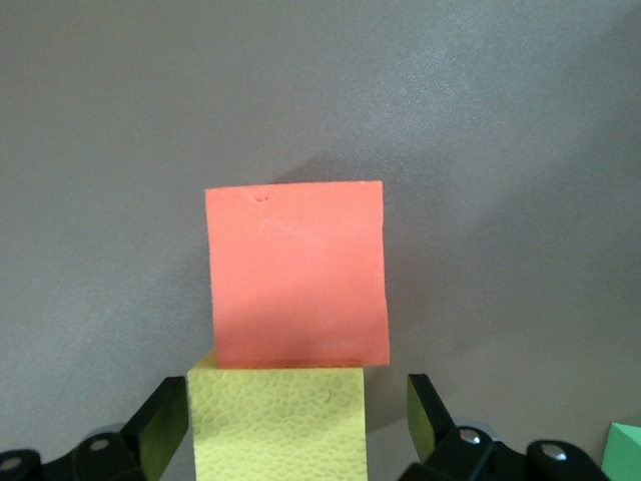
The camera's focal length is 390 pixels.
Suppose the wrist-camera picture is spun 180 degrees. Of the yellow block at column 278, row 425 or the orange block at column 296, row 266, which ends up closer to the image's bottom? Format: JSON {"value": "the orange block"}
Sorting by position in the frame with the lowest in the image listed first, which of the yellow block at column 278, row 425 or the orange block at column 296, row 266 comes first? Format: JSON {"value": "the yellow block"}
